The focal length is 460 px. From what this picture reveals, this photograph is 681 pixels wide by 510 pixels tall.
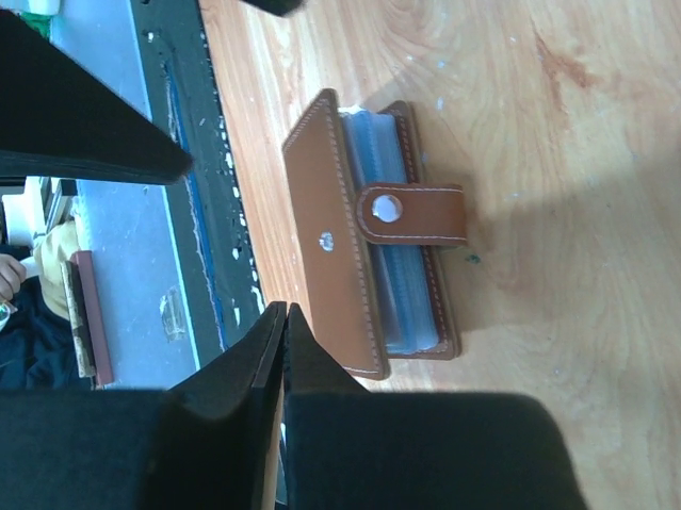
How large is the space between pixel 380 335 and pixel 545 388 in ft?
0.183

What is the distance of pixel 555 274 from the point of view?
149mm

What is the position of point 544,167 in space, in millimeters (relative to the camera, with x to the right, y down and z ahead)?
(63, -27, 148)

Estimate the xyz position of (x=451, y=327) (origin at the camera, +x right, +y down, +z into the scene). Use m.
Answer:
(0.042, 0.028, 0.180)

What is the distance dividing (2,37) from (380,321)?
0.486 feet

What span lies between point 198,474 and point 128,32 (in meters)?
0.504

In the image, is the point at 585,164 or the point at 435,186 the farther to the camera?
the point at 435,186

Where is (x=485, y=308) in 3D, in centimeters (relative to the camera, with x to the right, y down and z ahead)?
(5.2, 1.9, 16.9)

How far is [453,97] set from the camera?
170 millimetres

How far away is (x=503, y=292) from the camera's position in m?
0.163

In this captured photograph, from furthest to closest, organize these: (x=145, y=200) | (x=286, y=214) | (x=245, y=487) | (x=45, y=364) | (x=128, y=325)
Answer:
(x=45, y=364)
(x=128, y=325)
(x=145, y=200)
(x=286, y=214)
(x=245, y=487)

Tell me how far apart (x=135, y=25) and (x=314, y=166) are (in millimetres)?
351

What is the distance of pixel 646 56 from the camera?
12.5 cm

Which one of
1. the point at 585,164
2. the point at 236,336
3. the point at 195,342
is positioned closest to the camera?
the point at 585,164

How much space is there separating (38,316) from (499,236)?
1.124 m

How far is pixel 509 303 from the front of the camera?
0.529 ft

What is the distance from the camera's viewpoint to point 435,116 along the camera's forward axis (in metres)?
0.177

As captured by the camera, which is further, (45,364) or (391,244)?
(45,364)

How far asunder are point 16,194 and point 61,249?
0.254 metres

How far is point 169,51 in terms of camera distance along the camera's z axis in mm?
364

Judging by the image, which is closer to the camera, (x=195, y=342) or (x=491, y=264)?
(x=491, y=264)

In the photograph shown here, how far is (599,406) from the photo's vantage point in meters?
0.143

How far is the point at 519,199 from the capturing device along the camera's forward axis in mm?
155
